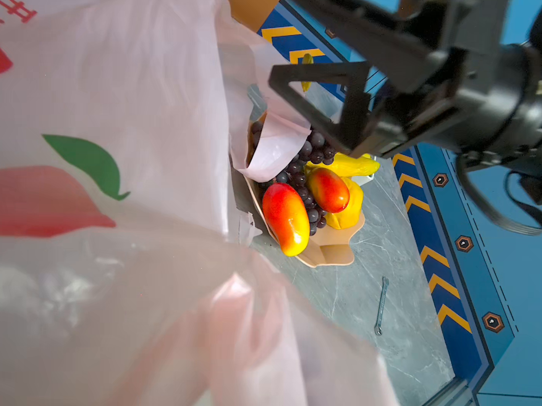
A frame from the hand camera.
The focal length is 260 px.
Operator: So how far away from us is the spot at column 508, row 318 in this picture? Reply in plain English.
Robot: That's 570 millimeters.
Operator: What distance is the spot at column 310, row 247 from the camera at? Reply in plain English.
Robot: 374 millimeters, roughly.
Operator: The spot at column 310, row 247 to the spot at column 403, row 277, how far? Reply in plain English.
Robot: About 375 millimeters apart.
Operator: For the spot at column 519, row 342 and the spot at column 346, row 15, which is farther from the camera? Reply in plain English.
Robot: I think the spot at column 519, row 342.
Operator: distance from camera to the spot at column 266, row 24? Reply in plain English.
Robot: Estimated at 573 millimeters.
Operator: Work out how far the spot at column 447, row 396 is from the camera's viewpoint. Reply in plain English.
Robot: Its depth is about 527 millimeters.
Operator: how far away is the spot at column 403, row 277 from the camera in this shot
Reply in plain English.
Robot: Depth: 604 millimeters.
